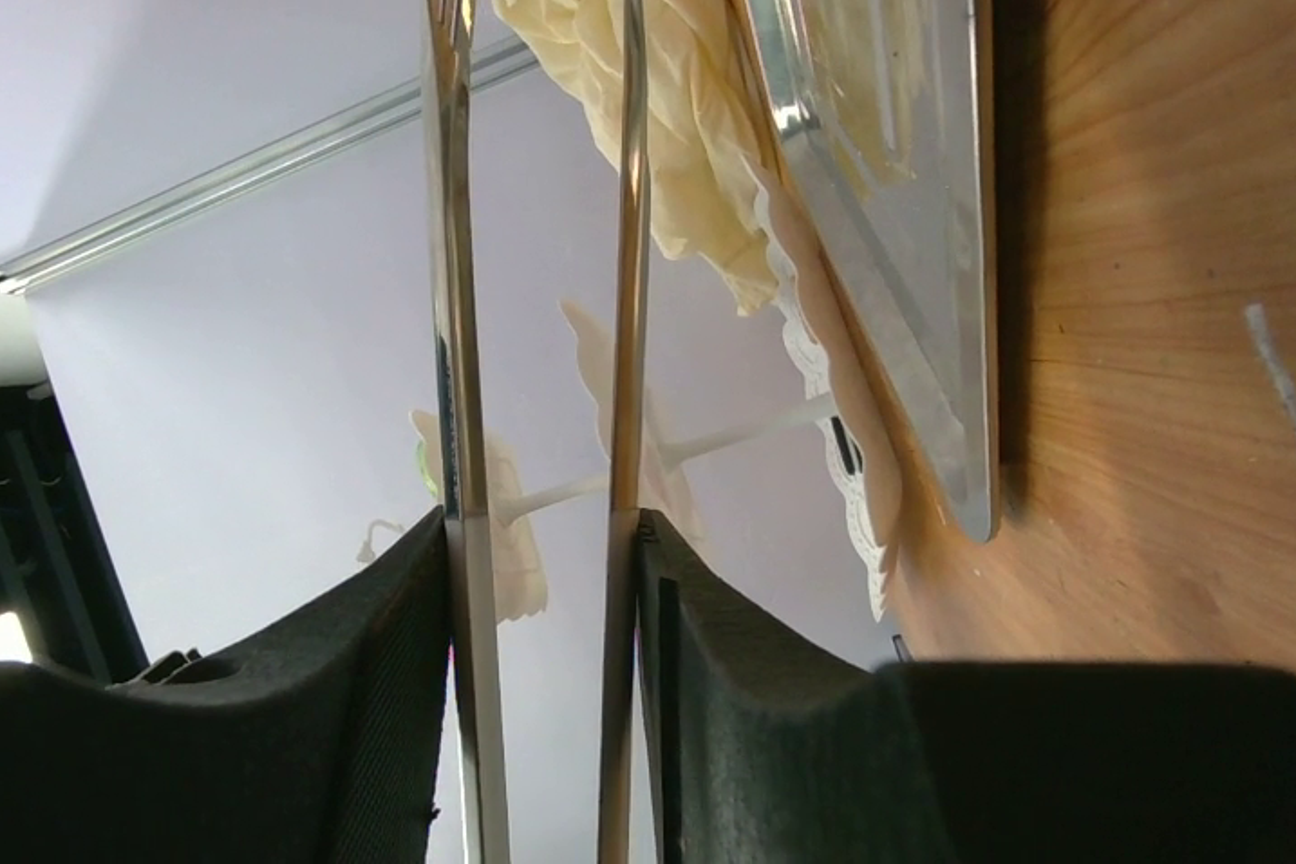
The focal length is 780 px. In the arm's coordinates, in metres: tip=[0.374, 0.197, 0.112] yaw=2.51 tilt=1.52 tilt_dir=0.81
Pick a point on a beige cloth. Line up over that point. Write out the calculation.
Beige cloth: pixel (704, 141)
Spot straight below the gripper: (1119, 389)
Gap right in the picture ~ 0.112 m (as if seen from straight overhead; perspective puts the point's pixel left of the landing spot)
Gap up in the picture ~ -0.407 m (as if seen from straight overhead; perspective puts the point's pixel above the landing spot)
Picture right, in the arm's axes = (cos(yaw), sin(yaw)) = (cos(2.51), sin(2.51)) = (-0.807, 0.590)
Picture up, in the arm's axes = (-sin(yaw), cos(yaw)) = (-0.590, -0.807)
Move = gap right * picture right + gap up * picture up = 0.112 * (-0.807, 0.590) + (-0.407) * (-0.590, -0.807) = (0.150, 0.395) m
Goal = tip + move = (0.374, 0.197) + (0.150, 0.395) = (0.524, 0.592) m
Length of the move = sqrt(0.150**2 + 0.395**2) = 0.423 m
Lined up to begin with (within 0.02 m)? 0.423 >= 0.02, so no
